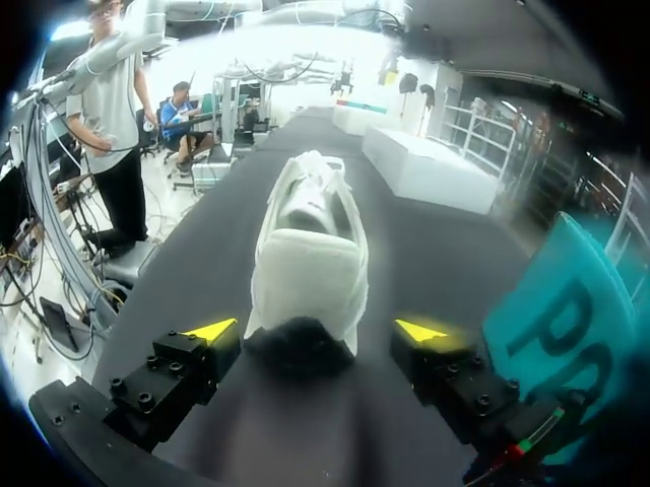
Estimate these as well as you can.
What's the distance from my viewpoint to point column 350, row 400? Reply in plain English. About 13.1 cm.
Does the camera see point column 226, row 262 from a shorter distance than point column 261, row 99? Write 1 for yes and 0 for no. 1
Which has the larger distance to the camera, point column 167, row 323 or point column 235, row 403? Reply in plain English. Probably point column 167, row 323.
